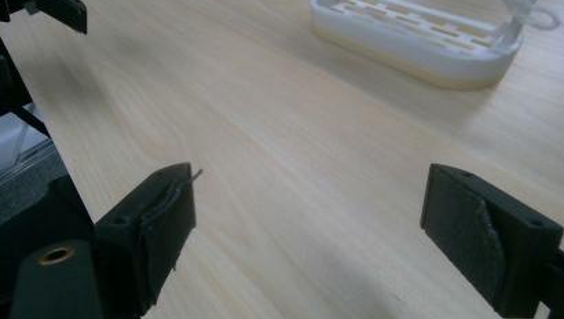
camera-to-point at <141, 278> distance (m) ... 0.065
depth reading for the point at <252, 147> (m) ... 0.202
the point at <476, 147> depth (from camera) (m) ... 0.177
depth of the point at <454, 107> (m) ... 0.198
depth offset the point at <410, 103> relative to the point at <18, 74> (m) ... -0.118
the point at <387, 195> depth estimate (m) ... 0.167
